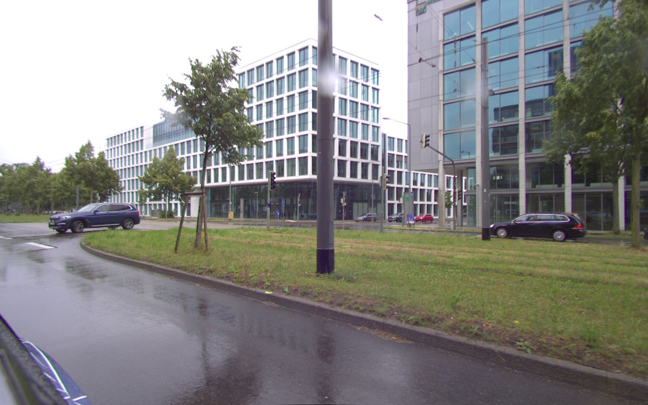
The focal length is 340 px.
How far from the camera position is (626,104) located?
1221 cm

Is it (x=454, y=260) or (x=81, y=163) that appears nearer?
(x=454, y=260)

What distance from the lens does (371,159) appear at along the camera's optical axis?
60412mm

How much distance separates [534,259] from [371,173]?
168 ft

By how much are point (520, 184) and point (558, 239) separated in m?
19.3

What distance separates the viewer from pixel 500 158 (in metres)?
35.5

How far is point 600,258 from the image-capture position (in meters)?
10.2

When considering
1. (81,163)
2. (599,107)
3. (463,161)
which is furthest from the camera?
(81,163)

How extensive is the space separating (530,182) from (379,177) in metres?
28.1

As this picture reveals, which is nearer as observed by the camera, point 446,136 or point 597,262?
point 597,262

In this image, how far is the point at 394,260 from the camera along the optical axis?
9417mm

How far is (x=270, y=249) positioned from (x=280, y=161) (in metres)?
45.4

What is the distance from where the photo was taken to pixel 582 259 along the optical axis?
31.7 feet

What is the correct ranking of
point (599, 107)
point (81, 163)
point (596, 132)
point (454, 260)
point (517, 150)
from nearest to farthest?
point (454, 260) < point (599, 107) < point (596, 132) < point (517, 150) < point (81, 163)

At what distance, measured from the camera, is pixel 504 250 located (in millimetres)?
12528

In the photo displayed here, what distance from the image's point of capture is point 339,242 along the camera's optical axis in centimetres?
1509

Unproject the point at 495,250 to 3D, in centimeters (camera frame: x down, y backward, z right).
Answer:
(175, -1230, 644)

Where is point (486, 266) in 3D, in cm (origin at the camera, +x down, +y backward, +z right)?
(158, -837, 417)

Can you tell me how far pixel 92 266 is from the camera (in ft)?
30.0

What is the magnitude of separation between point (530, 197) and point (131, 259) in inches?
1553

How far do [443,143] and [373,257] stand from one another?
3345 cm

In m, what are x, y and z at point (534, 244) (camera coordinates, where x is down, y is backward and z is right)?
(1.76, -14.17, 9.06)
